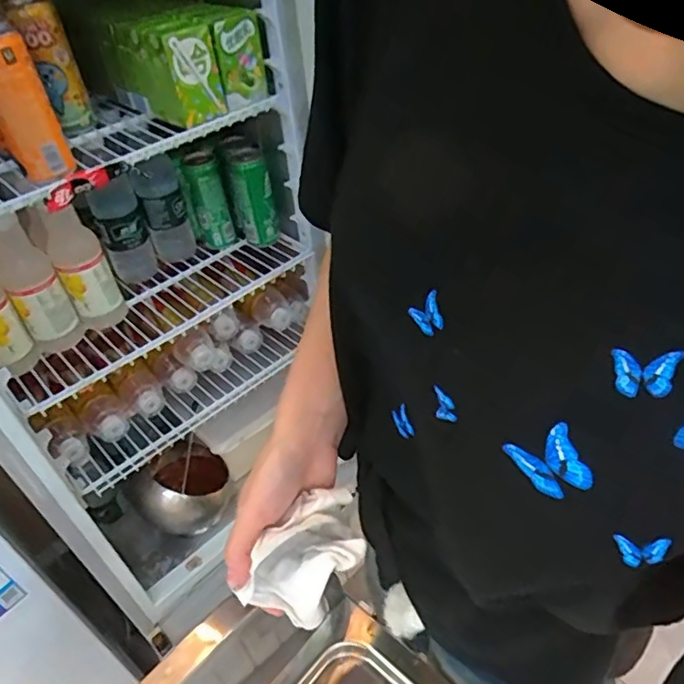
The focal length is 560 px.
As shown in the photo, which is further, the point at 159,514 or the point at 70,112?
the point at 159,514

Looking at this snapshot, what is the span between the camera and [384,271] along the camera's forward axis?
1.126 ft

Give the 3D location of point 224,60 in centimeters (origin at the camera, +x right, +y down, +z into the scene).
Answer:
(-14.8, -35.3, 71.5)

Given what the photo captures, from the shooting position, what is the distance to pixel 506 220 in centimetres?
33.6

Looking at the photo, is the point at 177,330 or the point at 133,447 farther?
the point at 133,447

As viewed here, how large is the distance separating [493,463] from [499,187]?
0.160 meters

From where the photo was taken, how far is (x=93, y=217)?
0.855 metres

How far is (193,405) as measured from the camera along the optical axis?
1.099m

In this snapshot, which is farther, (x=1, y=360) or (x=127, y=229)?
(x=127, y=229)

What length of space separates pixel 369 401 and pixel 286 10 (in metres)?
0.549

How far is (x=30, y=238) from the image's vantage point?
74.7 cm

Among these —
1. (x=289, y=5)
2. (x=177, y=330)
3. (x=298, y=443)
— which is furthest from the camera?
(x=177, y=330)

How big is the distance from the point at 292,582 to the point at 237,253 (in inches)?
26.79

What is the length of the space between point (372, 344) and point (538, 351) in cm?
9.9

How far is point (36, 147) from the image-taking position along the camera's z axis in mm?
617

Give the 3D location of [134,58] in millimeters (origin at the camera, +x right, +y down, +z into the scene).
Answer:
(-263, -360, 725)

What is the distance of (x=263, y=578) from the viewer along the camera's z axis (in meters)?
0.396

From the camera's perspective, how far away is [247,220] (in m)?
0.900

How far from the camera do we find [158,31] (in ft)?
2.199

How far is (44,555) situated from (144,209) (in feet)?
3.301

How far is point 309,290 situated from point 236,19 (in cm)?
43.1

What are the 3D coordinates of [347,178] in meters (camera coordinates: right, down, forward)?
(0.003, -0.094, 0.327)

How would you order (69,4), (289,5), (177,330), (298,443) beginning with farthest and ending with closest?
(69,4)
(177,330)
(289,5)
(298,443)
